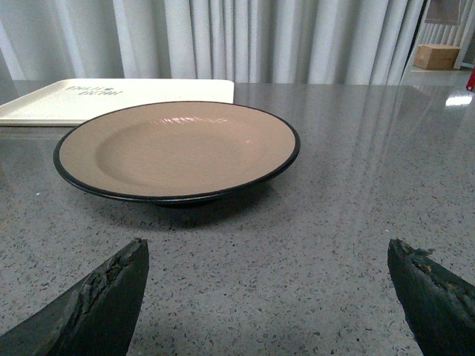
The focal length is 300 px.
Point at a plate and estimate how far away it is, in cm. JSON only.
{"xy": [178, 144], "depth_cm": 33.1}
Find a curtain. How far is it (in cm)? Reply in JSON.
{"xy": [244, 37], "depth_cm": 64.6}
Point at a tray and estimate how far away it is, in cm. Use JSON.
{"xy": [111, 100], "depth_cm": 55.7}
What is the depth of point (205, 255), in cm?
21.3
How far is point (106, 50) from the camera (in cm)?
69.5
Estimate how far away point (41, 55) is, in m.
0.70
